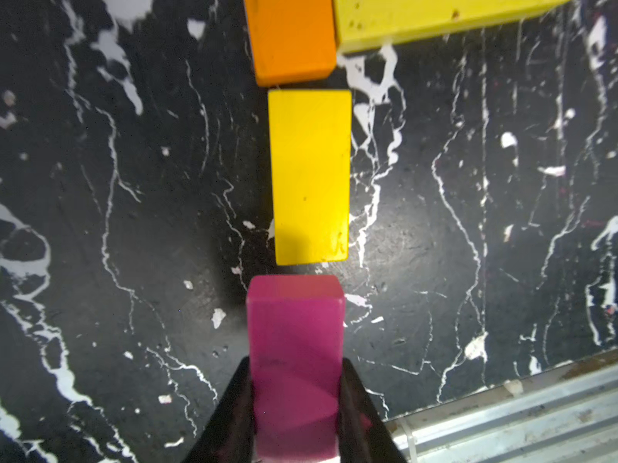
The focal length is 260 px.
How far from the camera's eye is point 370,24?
3.41 inches

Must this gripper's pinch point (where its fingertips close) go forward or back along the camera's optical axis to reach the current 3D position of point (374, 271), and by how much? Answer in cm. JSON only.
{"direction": "forward", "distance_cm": 3.1}

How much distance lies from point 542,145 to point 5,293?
0.24m

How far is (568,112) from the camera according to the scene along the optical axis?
122mm

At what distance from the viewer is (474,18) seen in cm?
9.3

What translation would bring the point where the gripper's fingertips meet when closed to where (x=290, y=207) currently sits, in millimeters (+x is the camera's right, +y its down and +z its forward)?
(-4, -57, 2)

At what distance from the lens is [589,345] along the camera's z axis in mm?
162

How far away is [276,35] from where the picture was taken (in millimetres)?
83

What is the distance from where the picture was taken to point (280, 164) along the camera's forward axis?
0.305 ft

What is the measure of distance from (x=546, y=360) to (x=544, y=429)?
0.05m

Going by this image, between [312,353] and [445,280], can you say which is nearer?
[312,353]

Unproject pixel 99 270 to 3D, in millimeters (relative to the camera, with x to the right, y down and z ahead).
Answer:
(-89, 15, 107)

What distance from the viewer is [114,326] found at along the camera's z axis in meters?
0.11

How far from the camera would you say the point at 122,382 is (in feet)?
0.40

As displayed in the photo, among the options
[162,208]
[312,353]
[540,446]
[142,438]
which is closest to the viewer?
[312,353]

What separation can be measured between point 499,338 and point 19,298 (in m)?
0.23

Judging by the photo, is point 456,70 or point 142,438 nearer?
point 456,70

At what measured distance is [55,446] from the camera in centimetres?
12.5

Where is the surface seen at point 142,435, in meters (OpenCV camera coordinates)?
(-0.085, 0.097, 0.131)

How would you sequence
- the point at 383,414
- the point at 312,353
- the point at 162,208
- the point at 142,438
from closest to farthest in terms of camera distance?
1. the point at 312,353
2. the point at 162,208
3. the point at 142,438
4. the point at 383,414

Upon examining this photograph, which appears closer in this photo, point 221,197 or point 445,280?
point 221,197

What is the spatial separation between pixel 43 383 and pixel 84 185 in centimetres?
9.1

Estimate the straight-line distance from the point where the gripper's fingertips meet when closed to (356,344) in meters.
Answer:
0.05

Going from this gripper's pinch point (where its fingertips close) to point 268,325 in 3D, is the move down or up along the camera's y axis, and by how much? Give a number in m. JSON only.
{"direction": "up", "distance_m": 0.024}

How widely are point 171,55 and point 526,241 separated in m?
0.18

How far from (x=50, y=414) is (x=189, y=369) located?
0.223ft

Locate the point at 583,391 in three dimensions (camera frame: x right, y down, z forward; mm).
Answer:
(174, 95, 172)
